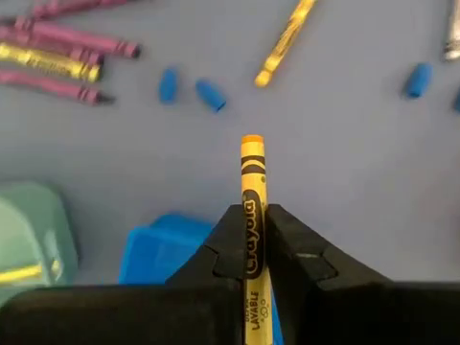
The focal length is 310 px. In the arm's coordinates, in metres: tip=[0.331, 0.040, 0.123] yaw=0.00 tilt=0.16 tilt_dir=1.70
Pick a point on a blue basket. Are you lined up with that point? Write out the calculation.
Blue basket: pixel (175, 235)
Spot straight below the gripper: (245, 162)
Offset right in the image: about -0.043 m
Offset up in the image: about -0.035 m
Image right, in the arm's axes = (cos(yaw), sin(yaw)) = (cos(0.00), sin(0.00)) = (1.000, 0.000)
Image up, in the arm's axes = (-sin(yaw), cos(yaw)) = (0.000, 1.000)
Move = offset right * image right + offset up * image up = -0.043 * (1.000, 0.000) + (-0.035) * (0.000, 1.000) = (-0.043, -0.035) m
Goal = tip + move = (0.331, 0.040) + (-0.043, -0.035) = (0.288, 0.005) m
Distance to move = sqrt((-0.043)^2 + (-0.035)^2) = 0.055 m
Lined up (within 0.02 m)? 0.055 >= 0.02, so no
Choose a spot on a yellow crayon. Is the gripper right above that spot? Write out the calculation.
Yellow crayon: pixel (259, 320)
Spot straight below the gripper: (245, 162)
Offset right in the image: about 0.000 m
Offset up in the image: about -0.022 m
Image right, in the arm's axes = (cos(yaw), sin(yaw)) = (cos(0.00), sin(0.00)) = (1.000, 0.000)
Image up, in the arm's axes = (-sin(yaw), cos(yaw)) = (0.000, 1.000)
Move = offset right * image right + offset up * image up = 0.000 * (1.000, 0.000) + (-0.022) * (0.000, 1.000) = (0.000, -0.022) m
Goal = tip + move = (0.331, 0.040) + (0.000, -0.022) = (0.331, 0.018) m
Distance to move = sqrt(0.000^2 + (-0.022)^2) = 0.022 m
Lined up (within 0.02 m)? 0.022 >= 0.02, so no
